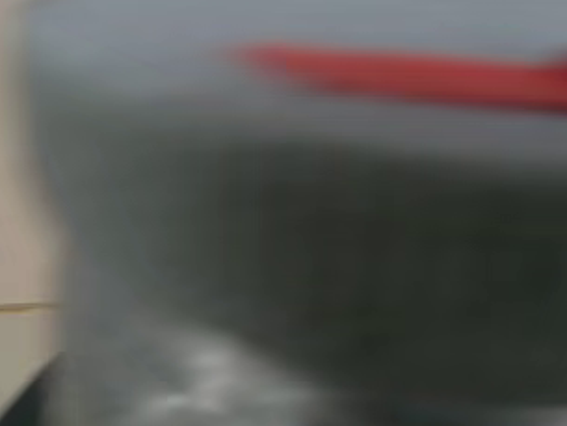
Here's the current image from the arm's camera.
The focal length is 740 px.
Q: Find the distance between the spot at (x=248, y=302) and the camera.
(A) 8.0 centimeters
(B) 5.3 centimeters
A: A
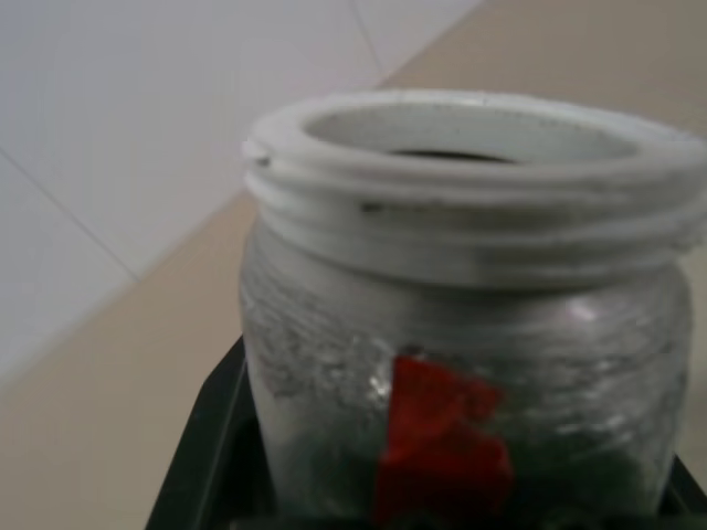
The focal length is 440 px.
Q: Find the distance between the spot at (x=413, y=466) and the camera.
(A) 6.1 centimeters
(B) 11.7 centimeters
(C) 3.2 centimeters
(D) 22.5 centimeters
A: A
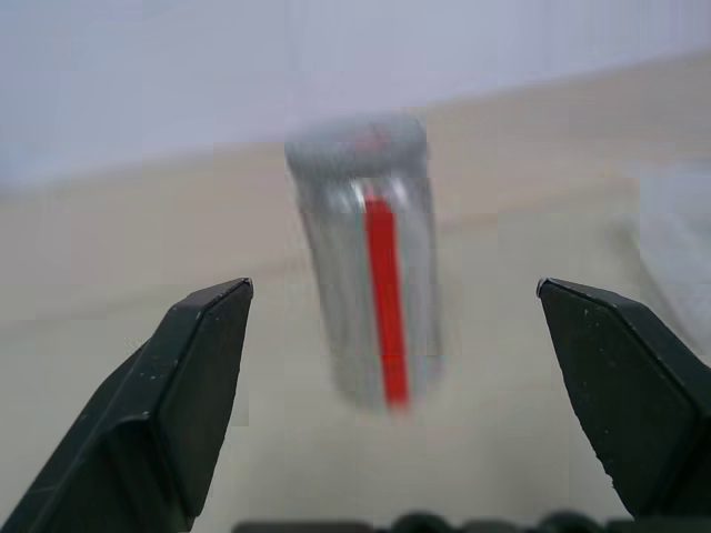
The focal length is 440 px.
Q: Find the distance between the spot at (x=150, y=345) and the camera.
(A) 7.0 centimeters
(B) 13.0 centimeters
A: A
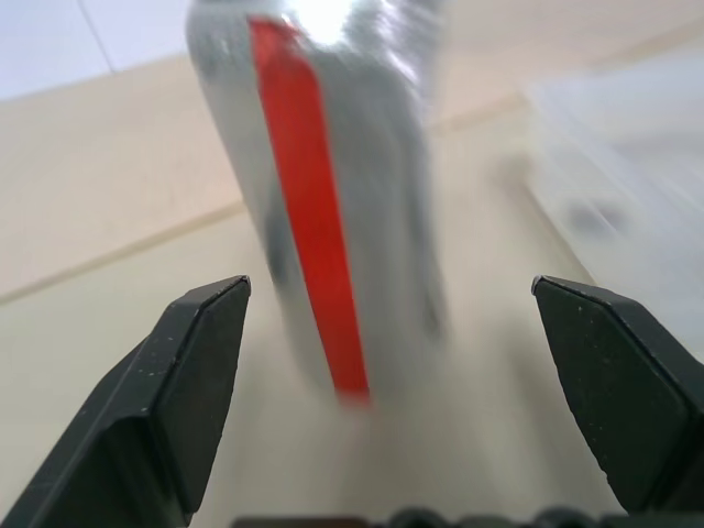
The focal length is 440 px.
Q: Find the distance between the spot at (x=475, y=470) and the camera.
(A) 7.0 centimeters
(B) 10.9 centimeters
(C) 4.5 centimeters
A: B
